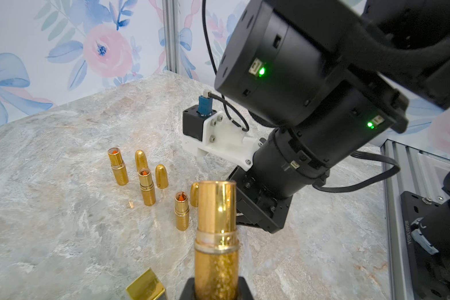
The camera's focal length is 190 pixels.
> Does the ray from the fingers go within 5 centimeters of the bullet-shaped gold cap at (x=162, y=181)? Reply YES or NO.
NO
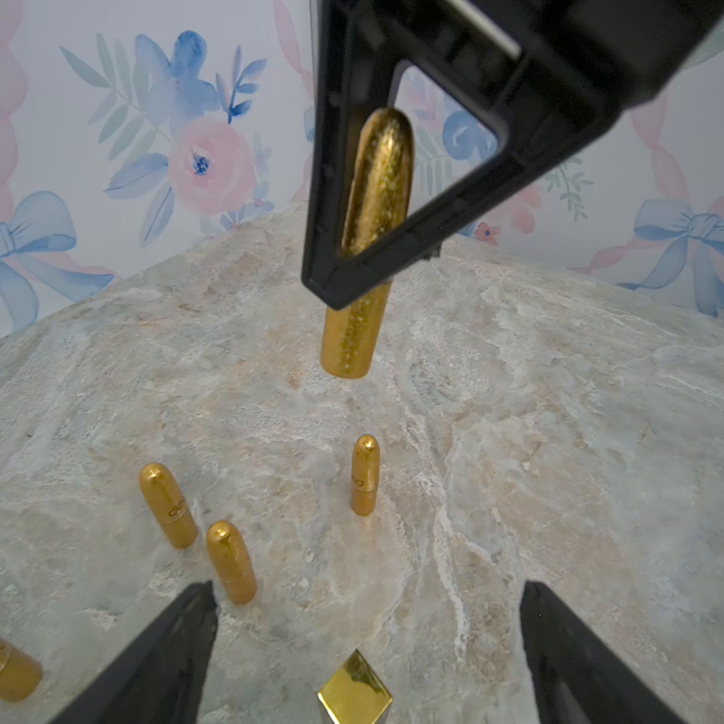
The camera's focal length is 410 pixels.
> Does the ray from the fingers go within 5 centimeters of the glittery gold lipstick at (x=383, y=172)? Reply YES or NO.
NO
